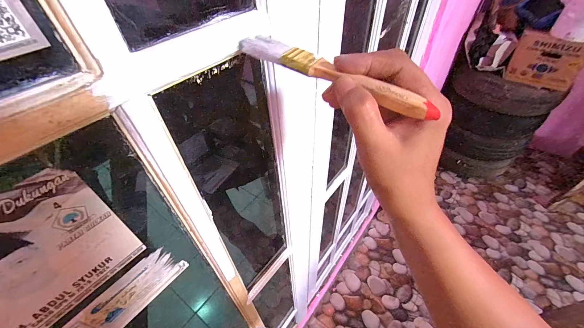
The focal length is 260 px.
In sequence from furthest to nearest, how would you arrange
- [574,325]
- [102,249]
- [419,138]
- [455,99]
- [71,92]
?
[455,99], [574,325], [102,249], [419,138], [71,92]

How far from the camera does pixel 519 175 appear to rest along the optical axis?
1.883 meters

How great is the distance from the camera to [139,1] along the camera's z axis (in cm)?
16.8

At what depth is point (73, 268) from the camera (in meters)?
0.209

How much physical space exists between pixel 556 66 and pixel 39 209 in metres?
2.013

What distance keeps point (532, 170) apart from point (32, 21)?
249.1 centimetres

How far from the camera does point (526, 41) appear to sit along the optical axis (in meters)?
1.374

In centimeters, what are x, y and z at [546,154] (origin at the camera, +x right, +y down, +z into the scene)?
(178.0, -6.7, 179.3)

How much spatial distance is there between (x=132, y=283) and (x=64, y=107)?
0.198 meters

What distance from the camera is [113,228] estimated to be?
22.1 cm

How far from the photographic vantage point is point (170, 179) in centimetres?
23.5

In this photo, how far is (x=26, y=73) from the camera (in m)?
0.141

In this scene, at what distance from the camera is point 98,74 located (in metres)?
0.159

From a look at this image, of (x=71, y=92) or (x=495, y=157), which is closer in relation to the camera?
(x=71, y=92)

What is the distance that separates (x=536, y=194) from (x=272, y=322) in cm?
199.5

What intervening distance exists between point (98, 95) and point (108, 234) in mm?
125

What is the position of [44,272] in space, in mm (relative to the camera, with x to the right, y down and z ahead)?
(-185, 81, 191)

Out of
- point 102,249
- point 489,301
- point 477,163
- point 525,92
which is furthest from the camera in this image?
point 477,163

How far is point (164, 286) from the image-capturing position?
303 mm

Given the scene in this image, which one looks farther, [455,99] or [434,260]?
[455,99]

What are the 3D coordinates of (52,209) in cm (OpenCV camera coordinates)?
(-16.6, 3.1, 17.7)

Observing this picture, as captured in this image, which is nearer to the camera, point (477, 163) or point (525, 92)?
point (525, 92)

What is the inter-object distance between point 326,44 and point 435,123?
26.5 cm
